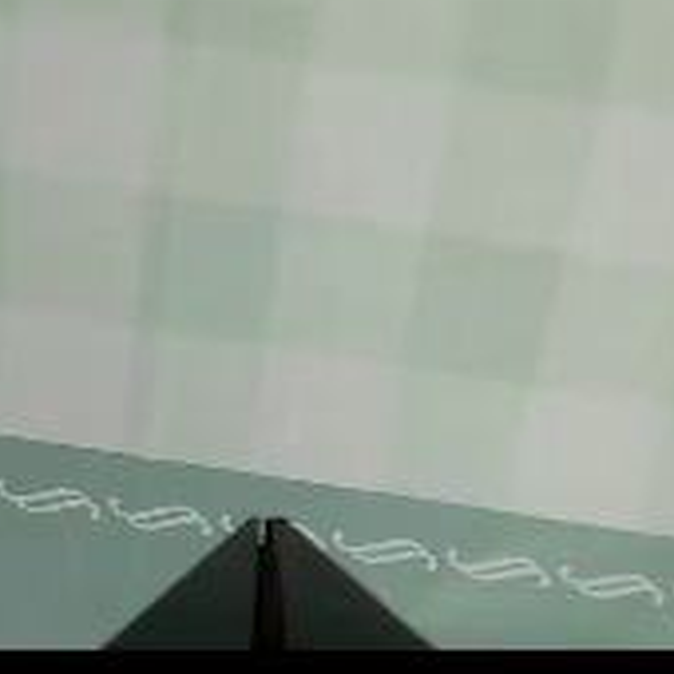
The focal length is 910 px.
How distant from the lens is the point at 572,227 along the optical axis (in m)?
0.275

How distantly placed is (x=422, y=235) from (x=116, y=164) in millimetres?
92

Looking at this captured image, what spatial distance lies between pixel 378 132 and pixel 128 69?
74mm

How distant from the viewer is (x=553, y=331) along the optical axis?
283 millimetres

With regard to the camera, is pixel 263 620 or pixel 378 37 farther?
pixel 378 37

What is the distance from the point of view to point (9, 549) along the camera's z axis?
11.50 inches

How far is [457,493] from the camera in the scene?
295 mm

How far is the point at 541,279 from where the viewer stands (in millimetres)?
279

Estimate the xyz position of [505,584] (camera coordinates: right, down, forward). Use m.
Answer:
(0.055, 0.082, 0.303)

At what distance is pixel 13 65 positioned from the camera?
255 millimetres

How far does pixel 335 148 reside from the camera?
0.872 ft

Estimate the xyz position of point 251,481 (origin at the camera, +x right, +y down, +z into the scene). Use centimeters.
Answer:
(-2.7, 4.7, 29.0)

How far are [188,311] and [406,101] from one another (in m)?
0.089

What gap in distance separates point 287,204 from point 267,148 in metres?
0.017

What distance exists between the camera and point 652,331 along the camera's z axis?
284 mm

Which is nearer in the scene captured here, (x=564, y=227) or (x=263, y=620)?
(x=263, y=620)

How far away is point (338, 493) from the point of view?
0.961 feet

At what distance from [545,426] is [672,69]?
109 millimetres

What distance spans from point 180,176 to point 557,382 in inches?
5.15

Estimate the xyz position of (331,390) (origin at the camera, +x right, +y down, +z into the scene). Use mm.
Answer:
(-2, 17, 284)

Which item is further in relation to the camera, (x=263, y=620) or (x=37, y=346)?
(x=37, y=346)
